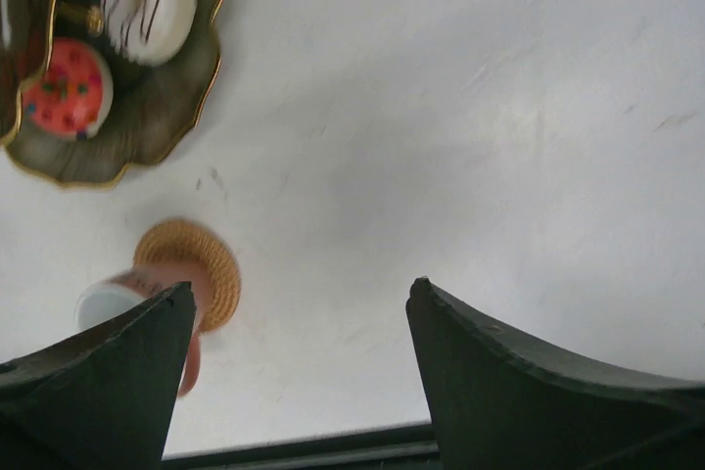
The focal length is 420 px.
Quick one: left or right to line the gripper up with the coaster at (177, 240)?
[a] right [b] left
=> b
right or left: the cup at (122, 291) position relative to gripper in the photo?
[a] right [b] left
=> b
